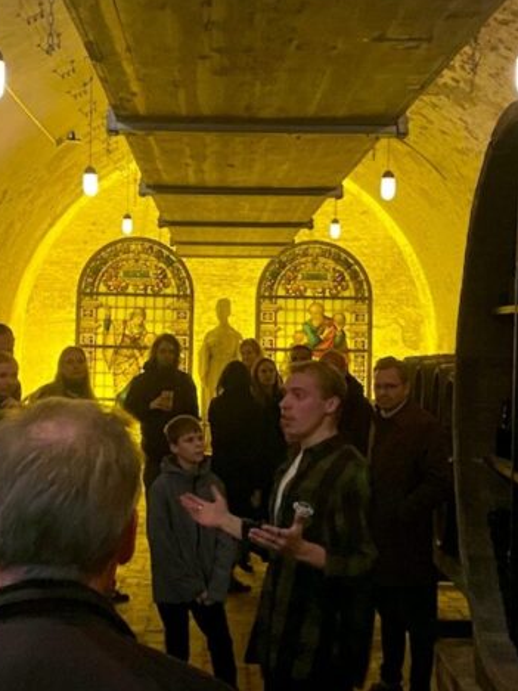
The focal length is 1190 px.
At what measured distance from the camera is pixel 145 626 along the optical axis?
26.1 feet

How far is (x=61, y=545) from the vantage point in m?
1.64

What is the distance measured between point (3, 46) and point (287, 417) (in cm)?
659

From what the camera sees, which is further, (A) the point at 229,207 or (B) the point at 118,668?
(A) the point at 229,207

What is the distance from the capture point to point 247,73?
221 inches

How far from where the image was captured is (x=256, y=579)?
959cm

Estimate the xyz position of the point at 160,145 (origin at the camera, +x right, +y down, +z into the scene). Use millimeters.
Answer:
(-644, -1302, 7717)

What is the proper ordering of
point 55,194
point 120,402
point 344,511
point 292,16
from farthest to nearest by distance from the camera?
point 55,194 > point 120,402 > point 292,16 > point 344,511

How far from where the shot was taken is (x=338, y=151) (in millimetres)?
7753

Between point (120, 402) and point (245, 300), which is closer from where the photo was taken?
point (120, 402)

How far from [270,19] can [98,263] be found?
48.5ft

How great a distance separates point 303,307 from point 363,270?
1.15 m

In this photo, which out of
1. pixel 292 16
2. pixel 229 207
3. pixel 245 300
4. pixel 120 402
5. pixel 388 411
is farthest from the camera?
pixel 245 300

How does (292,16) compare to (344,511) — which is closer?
(344,511)

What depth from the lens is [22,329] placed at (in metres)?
18.6

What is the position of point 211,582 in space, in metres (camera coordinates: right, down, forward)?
(-0.22, 1.09, 5.50)

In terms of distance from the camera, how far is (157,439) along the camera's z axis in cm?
839

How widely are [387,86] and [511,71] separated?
382 cm

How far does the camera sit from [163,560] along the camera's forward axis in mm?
5525

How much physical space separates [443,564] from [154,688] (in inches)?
160

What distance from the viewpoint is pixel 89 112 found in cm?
1269

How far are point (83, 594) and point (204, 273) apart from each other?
1796 cm

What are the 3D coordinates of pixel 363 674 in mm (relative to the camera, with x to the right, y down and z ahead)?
(323, 1013, 3715)
